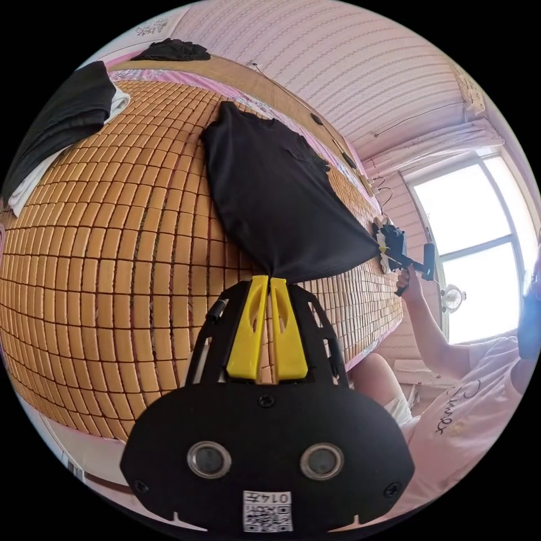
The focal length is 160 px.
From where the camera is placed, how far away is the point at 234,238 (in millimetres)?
223

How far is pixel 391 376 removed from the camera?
42.8cm

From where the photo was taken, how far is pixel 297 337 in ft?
0.247

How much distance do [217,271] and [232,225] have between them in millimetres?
74

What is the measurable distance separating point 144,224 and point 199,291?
112mm

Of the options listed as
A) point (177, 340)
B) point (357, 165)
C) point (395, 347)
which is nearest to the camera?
point (177, 340)

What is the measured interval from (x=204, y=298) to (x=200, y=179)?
0.185 m

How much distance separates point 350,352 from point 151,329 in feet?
1.476

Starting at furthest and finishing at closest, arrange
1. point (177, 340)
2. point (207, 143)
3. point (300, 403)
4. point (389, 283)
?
point (389, 283), point (207, 143), point (177, 340), point (300, 403)

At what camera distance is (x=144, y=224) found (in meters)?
0.151

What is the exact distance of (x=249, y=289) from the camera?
0.105 m

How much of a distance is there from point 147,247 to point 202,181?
135mm

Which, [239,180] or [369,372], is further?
[369,372]

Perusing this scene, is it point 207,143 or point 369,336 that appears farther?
point 369,336

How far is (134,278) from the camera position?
0.449 ft

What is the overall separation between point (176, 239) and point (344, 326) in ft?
1.341

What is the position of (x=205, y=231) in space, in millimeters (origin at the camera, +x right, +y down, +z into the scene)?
(-92, -63, 202)

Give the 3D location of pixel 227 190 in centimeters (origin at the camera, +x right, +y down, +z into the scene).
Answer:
(-7.3, -14.3, 23.3)

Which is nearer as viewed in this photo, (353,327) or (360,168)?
(353,327)

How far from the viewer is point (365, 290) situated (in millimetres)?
504

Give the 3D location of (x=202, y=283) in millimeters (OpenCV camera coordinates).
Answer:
(-88, 8, 187)

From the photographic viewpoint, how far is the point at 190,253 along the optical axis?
0.601 feet

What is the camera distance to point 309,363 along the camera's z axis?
6.3 centimetres
